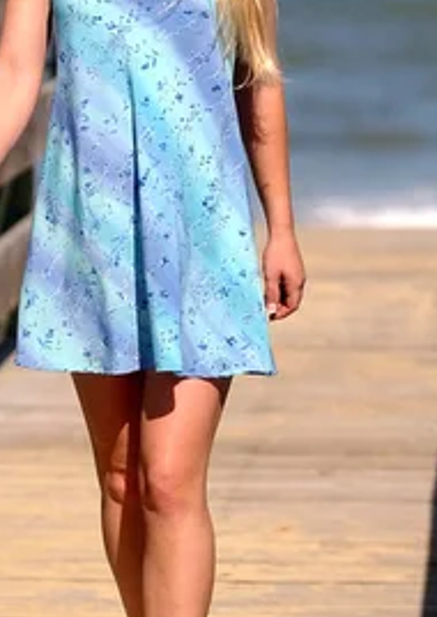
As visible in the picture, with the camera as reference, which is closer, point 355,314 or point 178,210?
point 178,210

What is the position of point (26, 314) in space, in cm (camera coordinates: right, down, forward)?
(-27, 1, 727)

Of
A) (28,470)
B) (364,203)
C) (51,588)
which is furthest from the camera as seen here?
(364,203)

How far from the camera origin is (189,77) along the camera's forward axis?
7.26m

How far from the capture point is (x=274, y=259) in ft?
24.5

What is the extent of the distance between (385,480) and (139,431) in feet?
12.6

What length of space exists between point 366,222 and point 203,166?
19517 millimetres

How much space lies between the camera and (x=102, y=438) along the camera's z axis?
24.4 feet

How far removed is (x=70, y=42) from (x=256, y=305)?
1.49ft

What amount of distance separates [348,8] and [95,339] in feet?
192

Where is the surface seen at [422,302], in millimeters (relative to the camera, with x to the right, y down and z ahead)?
(603, -17, 15396)

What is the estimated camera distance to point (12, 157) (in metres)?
13.1

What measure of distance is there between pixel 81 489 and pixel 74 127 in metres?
3.80

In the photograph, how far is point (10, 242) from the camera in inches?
525

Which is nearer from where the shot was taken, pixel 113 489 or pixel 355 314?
pixel 113 489

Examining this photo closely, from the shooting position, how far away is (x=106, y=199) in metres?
7.21

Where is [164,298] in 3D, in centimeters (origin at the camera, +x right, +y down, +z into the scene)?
(-7, -1, 718)

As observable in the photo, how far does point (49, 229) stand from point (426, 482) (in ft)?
13.0

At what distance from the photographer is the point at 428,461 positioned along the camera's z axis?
455 inches

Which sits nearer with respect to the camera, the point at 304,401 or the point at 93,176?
the point at 93,176

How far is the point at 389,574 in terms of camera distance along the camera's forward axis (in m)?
9.62

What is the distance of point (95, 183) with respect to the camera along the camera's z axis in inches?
284

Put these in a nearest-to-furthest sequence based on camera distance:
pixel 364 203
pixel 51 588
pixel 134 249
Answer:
1. pixel 134 249
2. pixel 51 588
3. pixel 364 203
